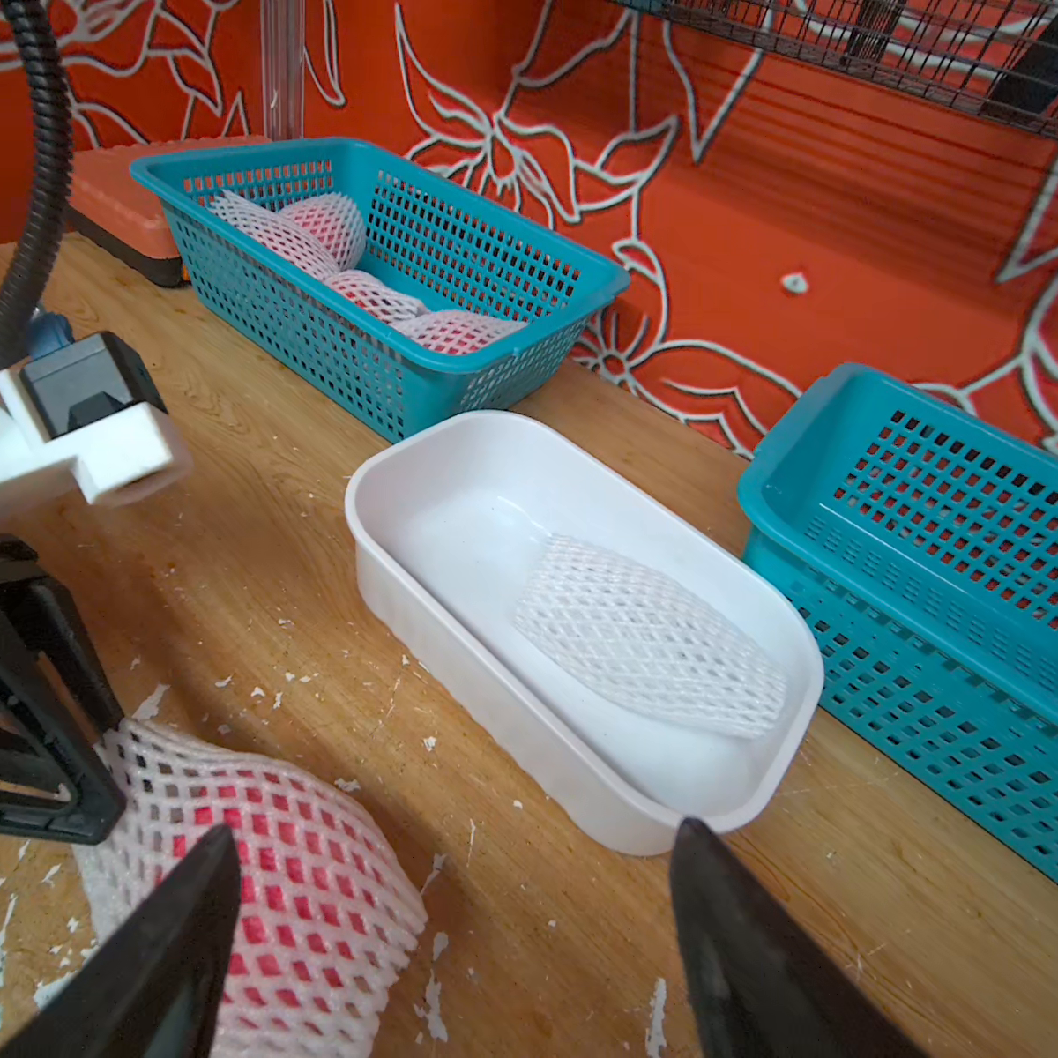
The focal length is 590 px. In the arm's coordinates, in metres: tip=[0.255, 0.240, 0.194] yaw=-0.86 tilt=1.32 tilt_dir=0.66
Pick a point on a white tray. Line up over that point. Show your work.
White tray: at (462, 501)
Going straight down, the gripper lands at: (378, 1038)
Gap right in the picture ≈ 0.029 m
Gap up in the picture ≈ 0.282 m
Picture right, in the arm's axes = (cos(yaw), sin(yaw)) = (cos(-0.86), sin(-0.86)) = (0.652, -0.758)
Picture up, in the arm's axes = (-sin(yaw), cos(yaw)) = (0.758, 0.652)
Move = gap right · picture right + gap up · picture up = 0.029 · (0.652, -0.758) + 0.282 · (0.758, 0.652) = (0.233, 0.162) m
New position = tip + move = (0.255, 0.240) + (0.233, 0.162) = (0.488, 0.402) m
Length of the move = √(0.233² + 0.162²) = 0.284 m
Already lined up (within 0.02 m)? 0.284 ≥ 0.02, so no
